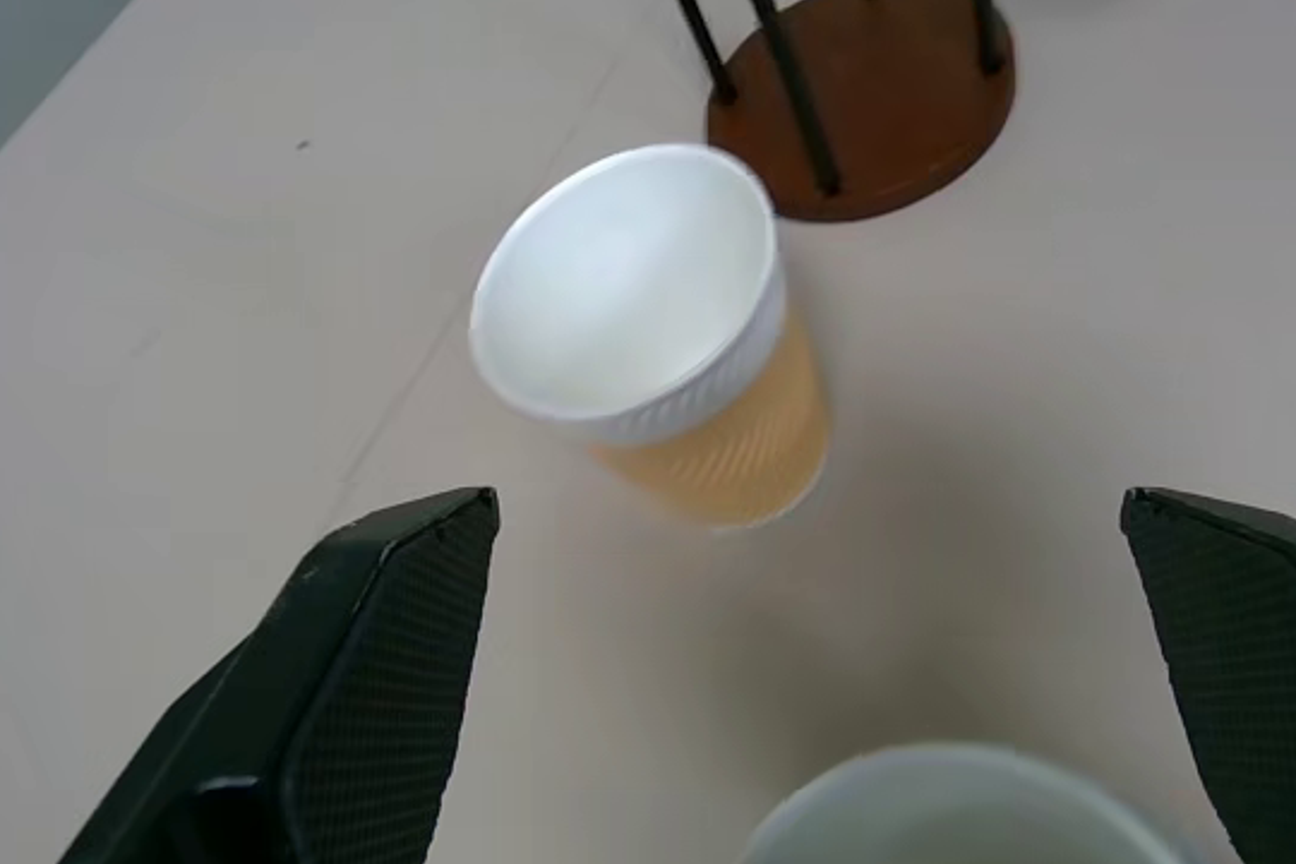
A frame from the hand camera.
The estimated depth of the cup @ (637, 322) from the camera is 233 millimetres.
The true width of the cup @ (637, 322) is 69 millimetres.
